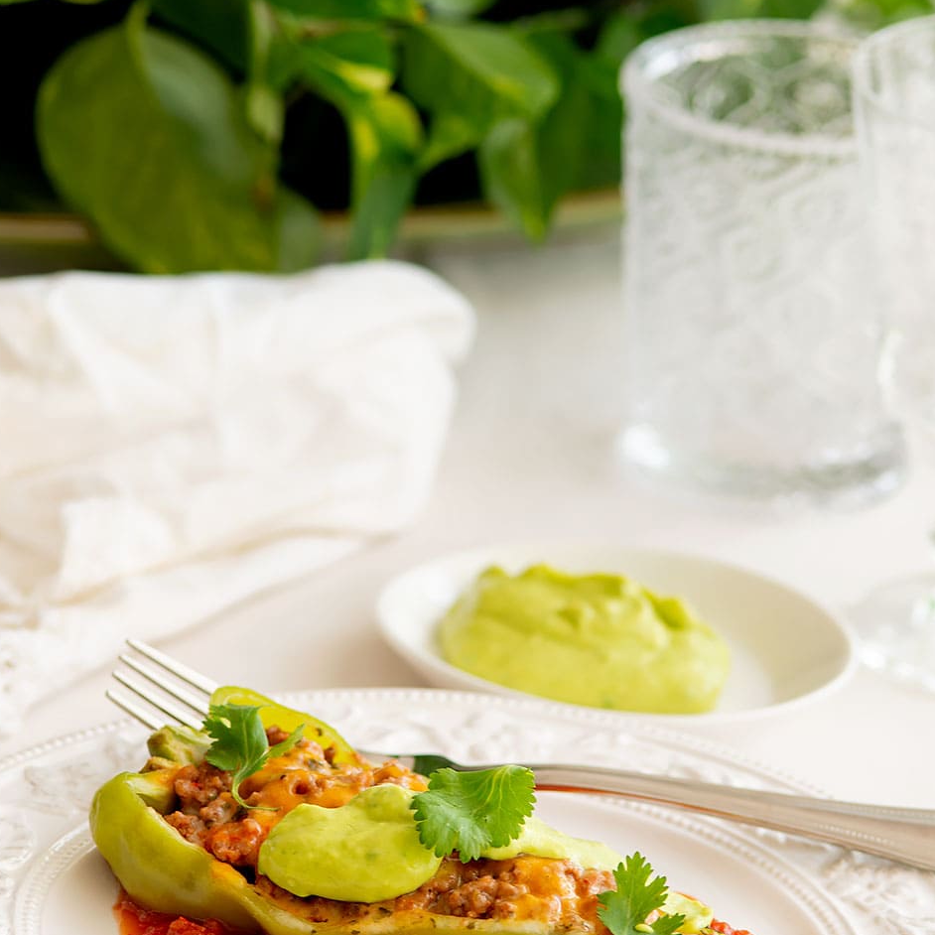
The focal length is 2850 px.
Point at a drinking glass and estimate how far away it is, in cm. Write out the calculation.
Position in the image: (750, 265)
Opposite edges: (729, 26), (772, 494)
Apparent span = √((772 - 729)² + (494 - 26)²) = 470 px
Physical span ≈ 12.1 cm
Depth = focal length × physical span / apparent span = 2850 × 12.1 / 470 = 73.4 cm
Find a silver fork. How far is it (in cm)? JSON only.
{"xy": [808, 818], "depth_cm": 54.2}
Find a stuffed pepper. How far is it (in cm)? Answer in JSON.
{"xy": [445, 892], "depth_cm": 50.4}
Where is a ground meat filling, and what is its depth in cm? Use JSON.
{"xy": [451, 881], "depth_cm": 50.5}
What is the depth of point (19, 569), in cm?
65.0
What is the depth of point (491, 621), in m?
0.632
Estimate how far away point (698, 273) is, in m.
0.733
